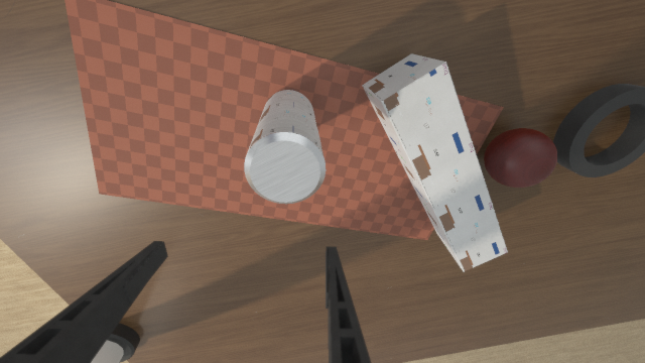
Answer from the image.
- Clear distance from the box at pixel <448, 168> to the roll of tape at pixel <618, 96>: 11.7 cm
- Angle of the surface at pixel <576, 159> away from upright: 90°
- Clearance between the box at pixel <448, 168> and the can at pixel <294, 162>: 5.6 cm
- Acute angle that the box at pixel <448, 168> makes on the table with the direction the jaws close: 57°
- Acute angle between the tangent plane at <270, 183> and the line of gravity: 90°
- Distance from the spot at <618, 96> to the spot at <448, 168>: 21.5 cm
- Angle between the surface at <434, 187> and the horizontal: 0°
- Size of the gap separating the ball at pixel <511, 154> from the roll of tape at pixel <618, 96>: 3.9 cm
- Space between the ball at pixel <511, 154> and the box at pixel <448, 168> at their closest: 2.3 cm
